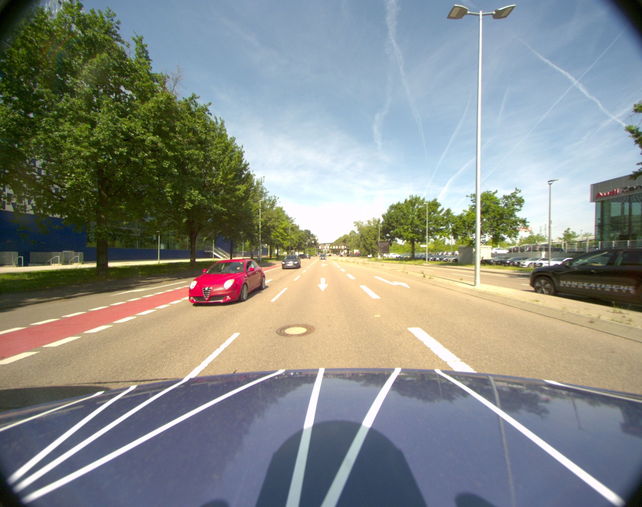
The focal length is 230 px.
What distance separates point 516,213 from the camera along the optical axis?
23.8 meters

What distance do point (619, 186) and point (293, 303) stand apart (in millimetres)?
44923

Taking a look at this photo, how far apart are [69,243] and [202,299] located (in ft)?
99.6

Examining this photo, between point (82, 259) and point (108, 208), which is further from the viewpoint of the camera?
point (82, 259)

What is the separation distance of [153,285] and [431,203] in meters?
47.9

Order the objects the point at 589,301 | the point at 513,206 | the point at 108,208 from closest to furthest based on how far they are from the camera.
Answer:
the point at 589,301 → the point at 108,208 → the point at 513,206

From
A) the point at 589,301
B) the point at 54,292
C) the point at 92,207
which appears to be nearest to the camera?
the point at 589,301

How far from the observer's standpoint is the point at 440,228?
1773 inches

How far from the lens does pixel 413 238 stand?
46853mm

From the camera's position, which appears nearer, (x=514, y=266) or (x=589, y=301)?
(x=589, y=301)

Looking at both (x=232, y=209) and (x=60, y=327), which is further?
(x=232, y=209)

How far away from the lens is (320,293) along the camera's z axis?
936 centimetres

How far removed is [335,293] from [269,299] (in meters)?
2.70

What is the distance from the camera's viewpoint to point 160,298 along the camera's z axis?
921cm

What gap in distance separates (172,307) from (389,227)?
43195 mm

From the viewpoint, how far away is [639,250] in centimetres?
2675

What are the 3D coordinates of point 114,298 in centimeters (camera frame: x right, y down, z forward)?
(-894, 181, 971)

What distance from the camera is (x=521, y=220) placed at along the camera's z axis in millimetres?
23993

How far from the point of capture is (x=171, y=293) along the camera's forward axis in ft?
34.7

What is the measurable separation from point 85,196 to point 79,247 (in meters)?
22.0

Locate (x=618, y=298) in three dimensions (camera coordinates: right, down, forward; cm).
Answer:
(717, 102, 545)

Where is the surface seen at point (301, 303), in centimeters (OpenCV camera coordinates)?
(-73, 163, 780)

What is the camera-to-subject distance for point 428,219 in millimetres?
41497
